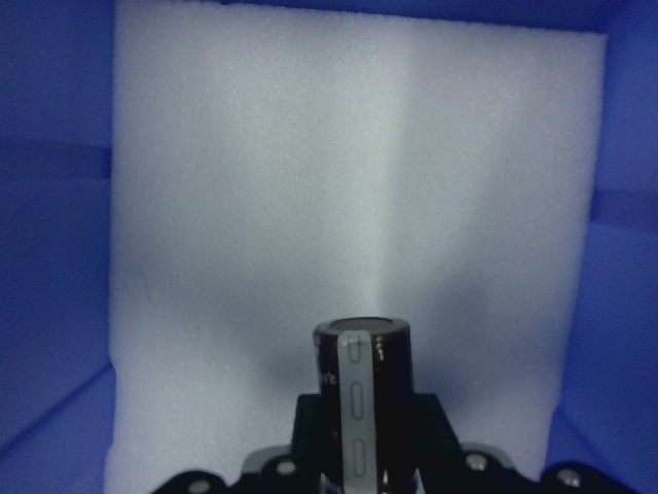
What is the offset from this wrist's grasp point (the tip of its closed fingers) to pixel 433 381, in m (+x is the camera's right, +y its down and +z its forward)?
(0.031, -0.001, 0.044)

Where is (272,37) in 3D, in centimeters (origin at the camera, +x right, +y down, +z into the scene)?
(-2.4, -8.1, 18.6)

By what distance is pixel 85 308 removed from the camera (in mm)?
181

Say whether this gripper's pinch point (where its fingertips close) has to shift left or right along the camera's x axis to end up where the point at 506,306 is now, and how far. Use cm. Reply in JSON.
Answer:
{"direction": "right", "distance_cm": 6.1}

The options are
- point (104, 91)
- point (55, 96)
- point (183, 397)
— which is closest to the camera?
point (55, 96)

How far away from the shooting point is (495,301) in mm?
198

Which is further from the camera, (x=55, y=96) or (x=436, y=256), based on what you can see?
(x=436, y=256)

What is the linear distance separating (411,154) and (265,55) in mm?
70

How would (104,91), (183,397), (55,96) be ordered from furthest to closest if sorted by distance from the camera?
1. (183,397)
2. (104,91)
3. (55,96)

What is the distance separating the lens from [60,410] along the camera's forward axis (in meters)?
0.167

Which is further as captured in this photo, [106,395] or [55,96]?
[106,395]

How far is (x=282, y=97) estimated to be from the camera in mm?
189

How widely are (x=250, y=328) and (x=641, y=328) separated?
5.74 inches

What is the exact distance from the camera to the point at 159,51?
0.187m

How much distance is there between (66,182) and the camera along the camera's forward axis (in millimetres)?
163

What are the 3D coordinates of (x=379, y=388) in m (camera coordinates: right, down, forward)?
(0.013, 0.041, 0.134)

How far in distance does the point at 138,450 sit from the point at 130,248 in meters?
0.091

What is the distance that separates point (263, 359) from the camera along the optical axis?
0.671 feet

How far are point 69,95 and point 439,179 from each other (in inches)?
5.44

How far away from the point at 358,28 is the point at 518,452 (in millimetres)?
190

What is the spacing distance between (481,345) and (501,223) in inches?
2.04

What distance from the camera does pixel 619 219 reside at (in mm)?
173

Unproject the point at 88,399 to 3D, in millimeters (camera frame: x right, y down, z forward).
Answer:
(-96, 61, 185)

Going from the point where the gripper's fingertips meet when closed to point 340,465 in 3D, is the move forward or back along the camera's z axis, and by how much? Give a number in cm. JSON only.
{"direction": "back", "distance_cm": 2.9}

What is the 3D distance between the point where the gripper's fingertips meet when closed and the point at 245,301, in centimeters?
7.3

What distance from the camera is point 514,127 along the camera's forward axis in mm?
188
